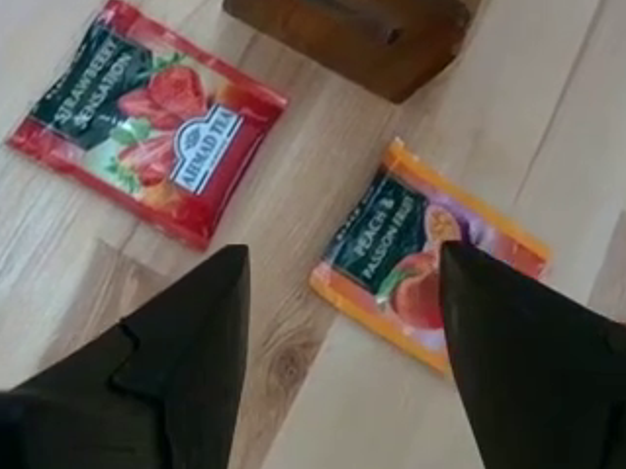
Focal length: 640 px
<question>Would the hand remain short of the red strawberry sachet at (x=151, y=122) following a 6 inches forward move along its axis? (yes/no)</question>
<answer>no</answer>
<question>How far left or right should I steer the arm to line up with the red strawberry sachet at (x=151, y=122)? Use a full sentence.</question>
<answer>Lining my fingers up with the red strawberry sachet at (x=151, y=122) takes a sideways move of 2.3 inches left.</answer>
